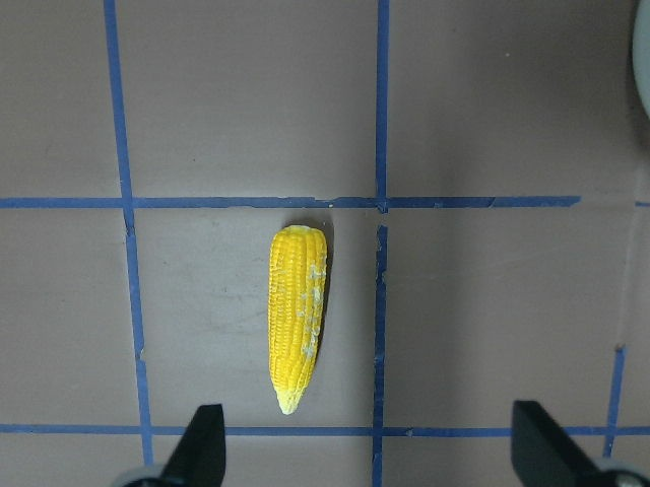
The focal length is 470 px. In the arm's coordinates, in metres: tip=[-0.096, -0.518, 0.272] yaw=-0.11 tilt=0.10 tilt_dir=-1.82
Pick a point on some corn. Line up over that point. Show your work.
Corn: at (299, 248)
Where the gripper would land: (345, 242)
Error right in the picture ≈ -0.041 m
Error up in the picture ≈ 0.005 m
Picture right, in the arm's axes = (cos(yaw), sin(yaw)) = (cos(-0.11), sin(-0.11)) = (0.994, -0.110)
Picture up, in the arm's axes = (-sin(yaw), cos(yaw)) = (0.110, 0.994)
Move = error right × picture right + error up × picture up = -0.041 × (0.994, -0.110) + 0.005 × (0.110, 0.994) = (-0.040, 0.009) m
New position = tip + move = (-0.096, -0.518) + (-0.040, 0.009) = (-0.136, -0.509) m
Length of the move = √((-0.040)² + 0.009²) = 0.041 m
Lined up to begin with (within 0.02 m)? 0.041 ≥ 0.02, so no
